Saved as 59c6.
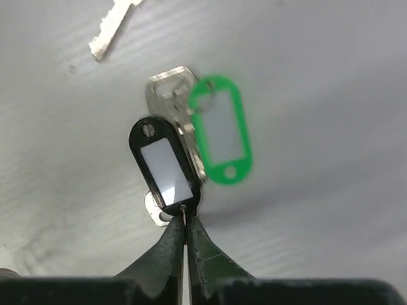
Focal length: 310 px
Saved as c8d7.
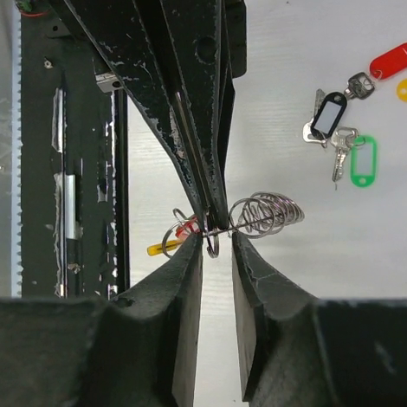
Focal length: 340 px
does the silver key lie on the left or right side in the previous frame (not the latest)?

Left.

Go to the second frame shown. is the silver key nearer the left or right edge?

Right.

